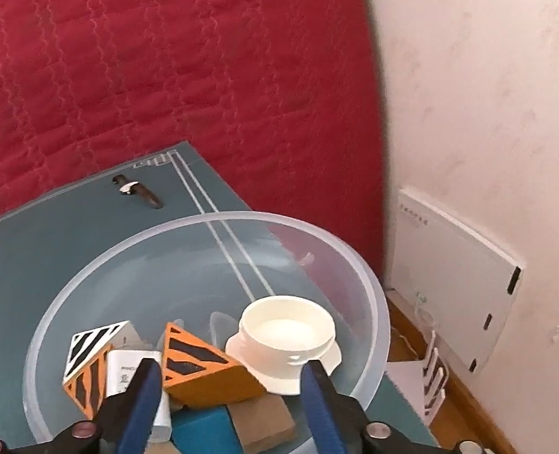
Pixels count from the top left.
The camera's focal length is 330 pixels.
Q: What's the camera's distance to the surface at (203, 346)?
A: about 14.3 centimetres
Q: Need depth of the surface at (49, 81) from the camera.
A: about 47.2 centimetres
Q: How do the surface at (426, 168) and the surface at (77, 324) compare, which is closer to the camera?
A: the surface at (77, 324)
